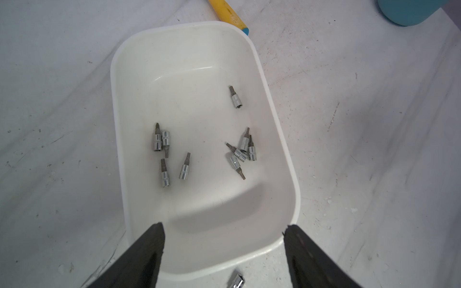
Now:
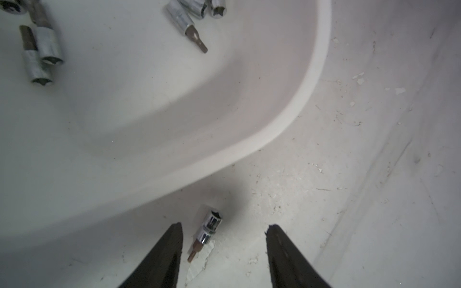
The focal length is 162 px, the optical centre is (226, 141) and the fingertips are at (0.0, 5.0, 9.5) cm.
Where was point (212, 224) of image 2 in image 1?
[239, 285]
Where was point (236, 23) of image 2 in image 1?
[261, 165]
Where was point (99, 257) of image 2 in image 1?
out of view
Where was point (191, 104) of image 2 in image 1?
[234, 205]
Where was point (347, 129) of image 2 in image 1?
[322, 231]
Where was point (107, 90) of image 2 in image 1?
[192, 193]
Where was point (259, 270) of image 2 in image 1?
out of view
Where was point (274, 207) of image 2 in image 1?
[276, 278]
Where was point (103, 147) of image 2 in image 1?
[183, 225]
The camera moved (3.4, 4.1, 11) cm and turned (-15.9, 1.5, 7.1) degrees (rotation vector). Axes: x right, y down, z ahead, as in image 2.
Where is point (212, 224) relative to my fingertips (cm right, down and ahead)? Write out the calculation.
In image 1: (239, 285)
Lens distortion: small
Corrected for the turn = (239, 285) rotated by (15.9, -1.5, -7.1) degrees = (245, 217)
Shift in x = 245 - 212 = 33 px
Pixels from centre = 245 - 226 = 19 px
Depth = (focal length · move right - pixels from centre · move ahead) / shift = (162 · 3.4 - 19 · 11) / 33 = (550.8 - 209) / 33 = 341.8 / 33 = 10.4 cm
Right of the camera ≈ -0.9 cm
Down from the camera ≈ 5.0 cm
Offset = (right, down, depth) - fingertips = (-0.9, 5.0, 10.4) - (0.0, 5.0, 9.5) = (-0.9, 0.0, 0.9) cm
If I closed now, would that point be between the fingertips? maybe
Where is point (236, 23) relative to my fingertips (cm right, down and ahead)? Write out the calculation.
In image 1: (261, 165)
Lens distortion: small, but non-square pixels can throw off triangulation
Depth by eye ≈ 11.6 cm
Right of the camera ≈ 0.7 cm
Down from the camera ≈ -7.9 cm
Offset = (right, down, depth) - fingertips = (0.7, -7.9, 11.6) - (0.0, 5.0, 9.5) = (0.7, -12.9, 2.1) cm
If I closed now, would that point be between the fingertips? no
